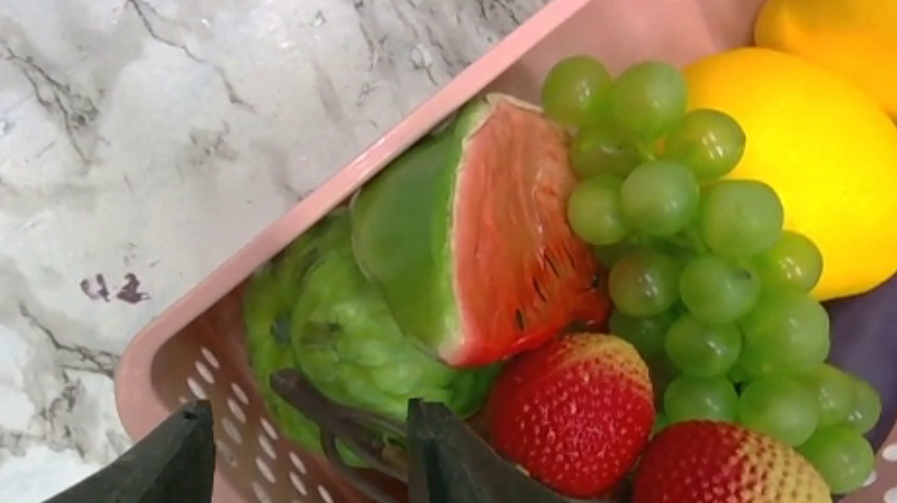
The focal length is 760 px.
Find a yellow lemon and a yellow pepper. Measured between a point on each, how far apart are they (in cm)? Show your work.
Yellow lemon: pixel (828, 148), depth ≈ 20.1 cm
Yellow pepper: pixel (866, 6), depth ≈ 20.1 cm
Difference across the image ≈ 3.9 cm
Depth difference = 20.1 - 20.1 = 0.0 cm
Total distance = √(difference across the image² + depth difference²) = √(3.9² + 0.0²) = 3.9 cm
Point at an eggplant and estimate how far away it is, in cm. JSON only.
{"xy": [888, 331], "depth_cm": 23.1}
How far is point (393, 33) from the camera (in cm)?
24.6
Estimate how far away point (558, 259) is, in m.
0.193
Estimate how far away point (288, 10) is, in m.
0.242
